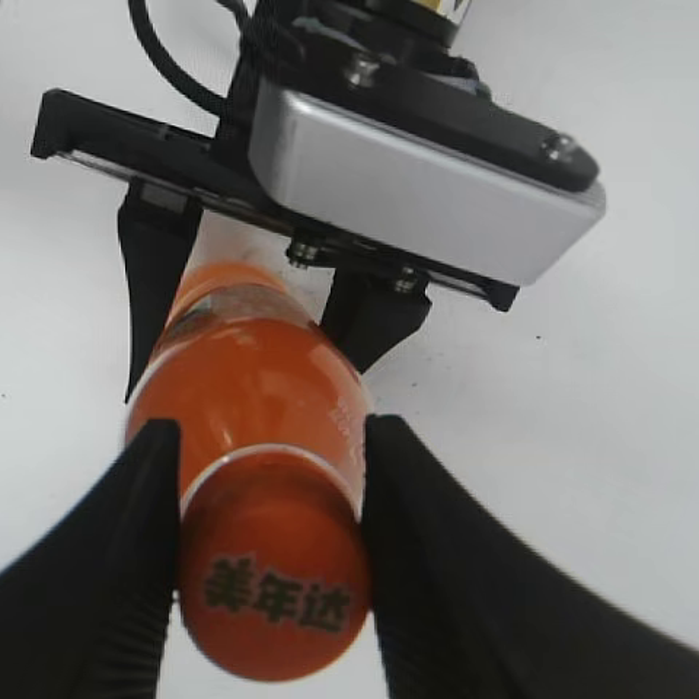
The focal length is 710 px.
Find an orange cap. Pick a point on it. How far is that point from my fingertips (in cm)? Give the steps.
Where the fingertips would meet: pixel (276, 473), depth ~ 12.1 cm
Orange cap: pixel (274, 578), depth ~ 10.2 cm
Forward = object depth - fingertip depth = 10.2 - 12.1 = -1.9 cm
Right of the fingertips ~ 0.0 cm
Down from the fingertips ~ 1.1 cm
Distance = sqrt(forward**2 + right**2 + down**2) = sqrt((-1.9)**2 + 0.0**2 + 1.1**2) = 2.2 cm
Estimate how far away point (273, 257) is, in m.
0.34
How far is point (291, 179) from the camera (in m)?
0.15
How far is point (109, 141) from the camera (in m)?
0.22
